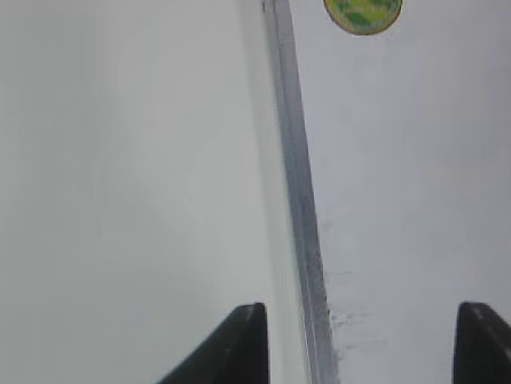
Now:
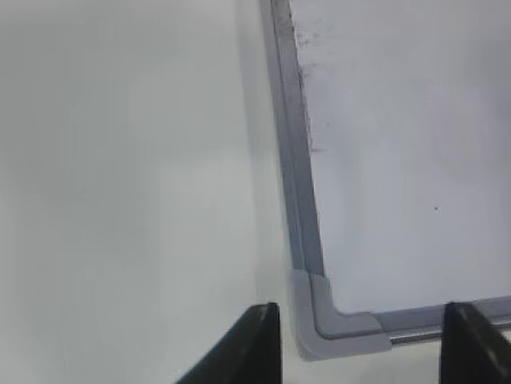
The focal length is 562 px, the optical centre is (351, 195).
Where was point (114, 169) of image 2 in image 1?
out of view
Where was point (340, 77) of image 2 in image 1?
[371, 358]
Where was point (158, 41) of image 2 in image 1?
[205, 332]
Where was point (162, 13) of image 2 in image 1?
[207, 302]
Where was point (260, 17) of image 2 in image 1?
[297, 299]
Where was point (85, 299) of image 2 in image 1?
out of view
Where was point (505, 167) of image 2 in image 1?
out of view
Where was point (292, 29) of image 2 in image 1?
[327, 311]
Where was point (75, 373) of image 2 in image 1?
out of view
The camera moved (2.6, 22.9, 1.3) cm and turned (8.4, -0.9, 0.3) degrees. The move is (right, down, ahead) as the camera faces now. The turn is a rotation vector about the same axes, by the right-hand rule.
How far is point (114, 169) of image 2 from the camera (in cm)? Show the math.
Match in image 1: out of view, so can't triangulate
Estimated depth: about 30.9 cm
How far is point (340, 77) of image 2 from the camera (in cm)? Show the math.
Match in image 1: (371, 358)
Lens distortion: small
Corrected for the turn = (371, 358) rotated by (-8.4, 0.9, -0.3) degrees = (382, 452)
Disparity in y = 452 - 77 = 375 px
Pixels from centre = 452 - 195 = 257 px
Depth = (focal length * move down - pixels from centre * move ahead) / disparity = (562 * 22.9 - 257 * 1.3) / 375 = (12869.8 - 334.1) / 375 = 12535.7 / 375 = 33.4 cm
